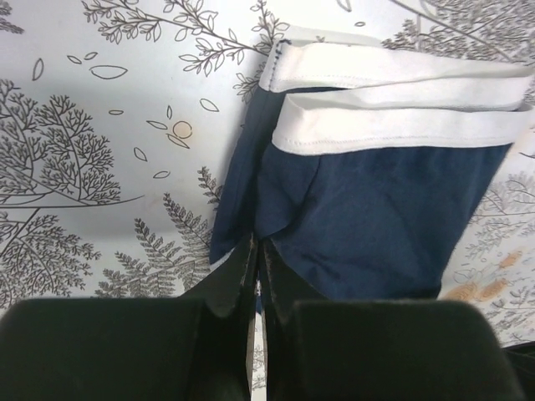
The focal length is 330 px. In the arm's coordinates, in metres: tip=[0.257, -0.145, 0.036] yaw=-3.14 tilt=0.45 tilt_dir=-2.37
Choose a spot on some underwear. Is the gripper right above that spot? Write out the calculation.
Underwear: at (370, 150)
Spot straight below the gripper: (250, 228)
Gap right in the image ≈ 0.061 m
Gap up in the image ≈ 0.033 m
Image right, in the arm's axes = (cos(yaw), sin(yaw)) = (cos(-3.14), sin(-3.14)) = (-1.000, -0.002)
Image up, in the arm's axes = (-sin(yaw), cos(yaw)) = (0.002, -1.000)
Move = gap right · image right + gap up · image up = 0.061 · (-1.000, -0.002) + 0.033 · (0.002, -1.000) = (-0.061, -0.033) m
Goal = tip + move = (0.257, -0.145) + (-0.061, -0.033) = (0.196, -0.178) m
Distance to move = √((-0.061)² + (-0.033)²) = 0.069 m
Lined up (within 0.02 m)? 0.069 ≥ 0.02, so no
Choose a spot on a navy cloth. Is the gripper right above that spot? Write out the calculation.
Navy cloth: at (366, 223)
Spot straight below the gripper: (250, 228)
Gap right in the image ≈ 0.066 m
Gap up in the image ≈ -0.010 m
Image right, in the arm's axes = (cos(yaw), sin(yaw)) = (cos(-3.14), sin(-3.14)) = (-1.000, -0.002)
Image up, in the arm's axes = (-sin(yaw), cos(yaw)) = (0.002, -1.000)
Move = gap right · image right + gap up · image up = 0.066 · (-1.000, -0.002) + (-0.010) · (0.002, -1.000) = (-0.066, 0.010) m
Goal = tip + move = (0.257, -0.145) + (-0.066, 0.010) = (0.191, -0.135) m
Distance to move = √((-0.066)² + 0.010²) = 0.067 m
Lined up (within 0.02 m)? 0.067 ≥ 0.02, so no
